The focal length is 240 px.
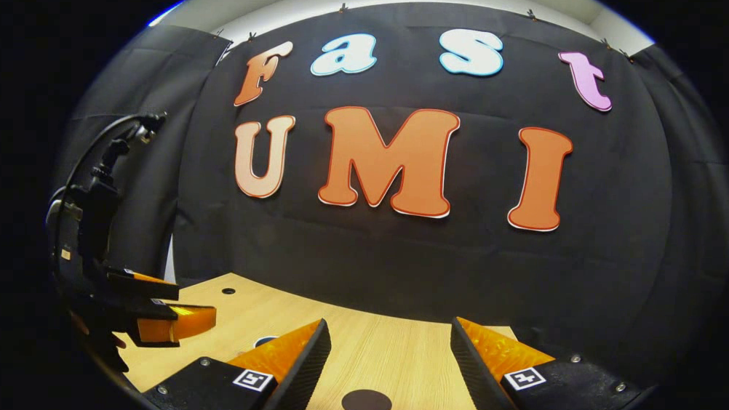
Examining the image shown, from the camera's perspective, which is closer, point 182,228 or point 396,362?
point 396,362

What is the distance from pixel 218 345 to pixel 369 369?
33.2 centimetres

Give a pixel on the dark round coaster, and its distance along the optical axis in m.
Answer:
(366, 403), 0.238 m

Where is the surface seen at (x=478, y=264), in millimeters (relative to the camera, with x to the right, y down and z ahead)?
(278, 158, 520)

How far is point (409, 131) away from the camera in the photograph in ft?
1.759

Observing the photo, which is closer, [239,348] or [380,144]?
[239,348]

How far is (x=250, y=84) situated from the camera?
76.4 centimetres

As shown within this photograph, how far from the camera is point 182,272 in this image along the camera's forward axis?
729 mm

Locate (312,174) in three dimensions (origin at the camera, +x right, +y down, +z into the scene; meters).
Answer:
(-0.140, -0.096, 0.637)

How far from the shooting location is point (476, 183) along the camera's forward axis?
505 mm

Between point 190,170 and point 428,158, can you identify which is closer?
point 428,158

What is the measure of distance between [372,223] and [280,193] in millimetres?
297

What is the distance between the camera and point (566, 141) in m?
0.415

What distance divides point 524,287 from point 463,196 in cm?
31.4

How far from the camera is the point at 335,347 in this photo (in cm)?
41.9

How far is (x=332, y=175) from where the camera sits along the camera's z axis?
606 mm

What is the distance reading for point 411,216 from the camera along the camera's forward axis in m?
0.564

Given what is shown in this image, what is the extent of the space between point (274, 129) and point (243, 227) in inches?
14.85
